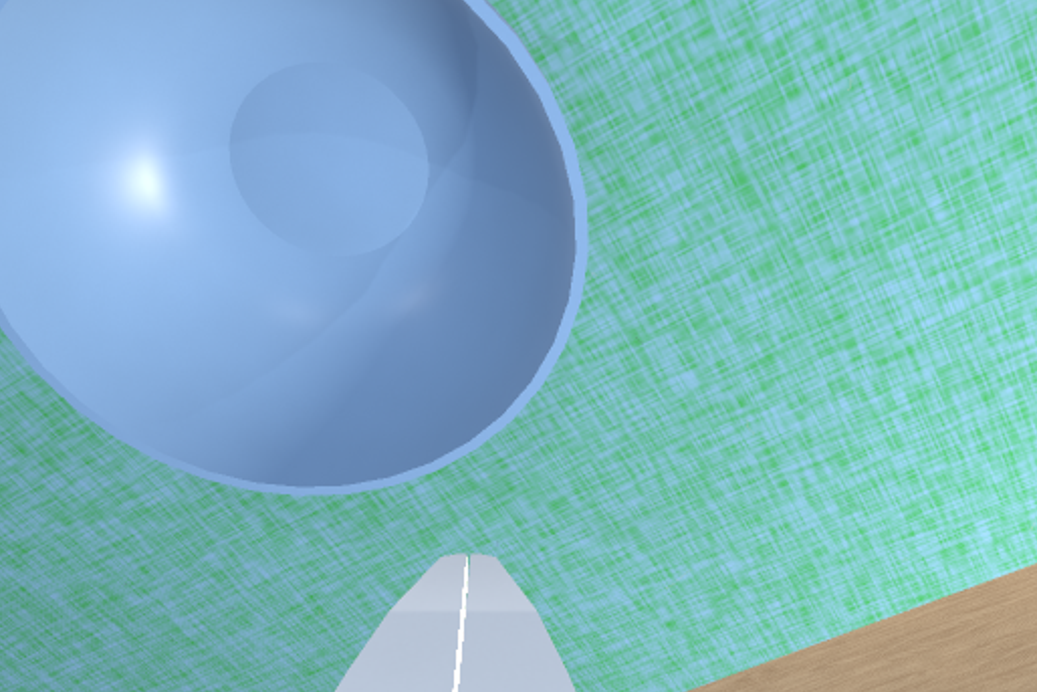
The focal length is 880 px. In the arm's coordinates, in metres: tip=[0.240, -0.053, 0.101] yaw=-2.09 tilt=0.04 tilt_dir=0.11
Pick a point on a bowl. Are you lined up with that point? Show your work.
Bowl: pixel (265, 190)
Spot straight below the gripper: (505, 265)
Offset right in the picture ≈ -0.075 m
Offset up in the picture ≈ 0.014 m
Picture right, in the arm's axes = (cos(yaw), sin(yaw)) = (cos(-2.09), sin(-2.09)) = (-0.496, -0.868)
Picture up, in the arm's axes = (-sin(yaw), cos(yaw)) = (0.868, -0.496)
Move = offset right × picture right + offset up × picture up = -0.075 × (-0.496, -0.868) + 0.014 × (0.868, -0.496) = (0.049, 0.058) m
Goal = tip + move = (0.240, -0.053) + (0.049, 0.058) = (0.289, 0.005) m
Length of the move = √(0.049² + 0.058²) = 0.076 m
Lined up (within 0.02 m)? 0.076 ≥ 0.02, so no
